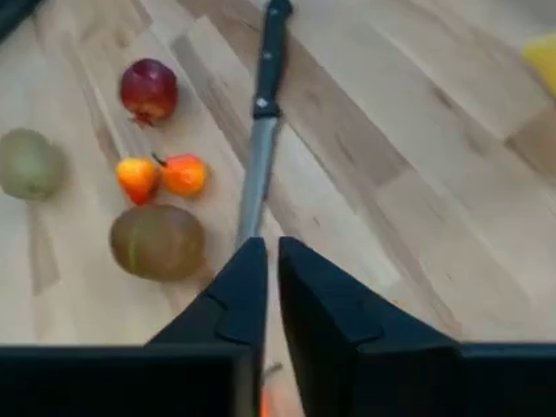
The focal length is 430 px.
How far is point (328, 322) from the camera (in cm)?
6.6
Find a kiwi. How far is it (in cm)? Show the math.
Pixel: (25, 158)
Opposite edges: (28, 129), (28, 199)
Apparent span = 199 - 129 = 70 px
Physical span: about 6.4 cm
Depth = focal length * physical span / apparent span = 430 * 6.4 / 70 = 39.3 cm
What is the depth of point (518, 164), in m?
0.232
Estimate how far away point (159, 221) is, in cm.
28.2
